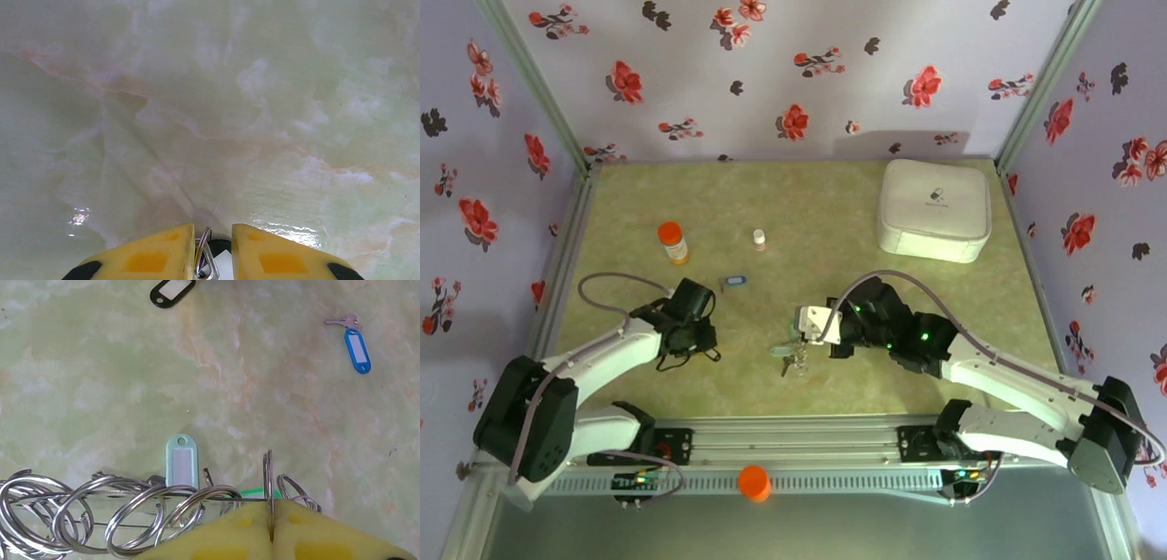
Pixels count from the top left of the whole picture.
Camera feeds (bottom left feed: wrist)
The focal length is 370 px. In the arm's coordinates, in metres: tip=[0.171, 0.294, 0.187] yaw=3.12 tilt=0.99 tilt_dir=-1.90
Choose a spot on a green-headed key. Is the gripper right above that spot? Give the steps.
Green-headed key: at (182, 460)
Going straight down, the gripper lands at: (156, 552)
Gap right in the picture ≈ 0.010 m
Gap up in the picture ≈ 0.059 m
Picture right, in the arm's axes = (cos(yaw), sin(yaw)) = (cos(3.12), sin(3.12)) = (-1.000, 0.022)
Picture up, in the arm's axes = (-sin(yaw), cos(yaw)) = (-0.022, -1.000)
Move = gap right · picture right + gap up · picture up = 0.010 · (-1.000, 0.022) + 0.059 · (-0.022, -1.000) = (-0.011, -0.059) m
New position = tip + move = (0.171, 0.294) + (-0.011, -0.059) = (0.160, 0.235) m
Length of the move = √((-0.011)² + (-0.059)²) = 0.060 m
Lined up (within 0.02 m)? 0.060 ≥ 0.02, so no
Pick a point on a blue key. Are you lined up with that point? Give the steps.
Blue key: at (358, 350)
Going straight down, the gripper lands at: (156, 552)
Gap right in the picture ≈ 0.173 m
Gap up in the picture ≈ 0.183 m
Picture right, in the arm's axes = (cos(yaw), sin(yaw)) = (cos(3.12), sin(3.12)) = (-1.000, 0.022)
Picture up, in the arm's axes = (-sin(yaw), cos(yaw)) = (-0.022, -1.000)
Move = gap right · picture right + gap up · picture up = 0.173 · (-1.000, 0.022) + 0.183 · (-0.022, -1.000) = (-0.177, -0.179) m
New position = tip + move = (0.171, 0.294) + (-0.177, -0.179) = (-0.006, 0.115) m
Length of the move = √((-0.177)² + (-0.179)²) = 0.252 m
Lined up (within 0.02 m)? 0.252 ≥ 0.02, so no
